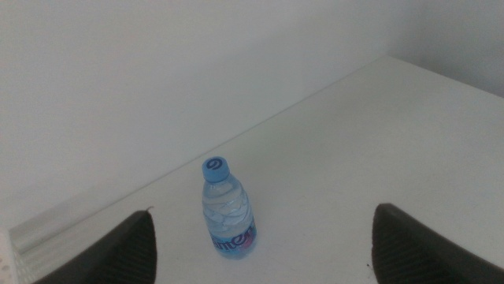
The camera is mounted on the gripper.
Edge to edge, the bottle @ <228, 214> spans 5.9cm.
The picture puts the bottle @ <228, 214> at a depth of 44.7cm.
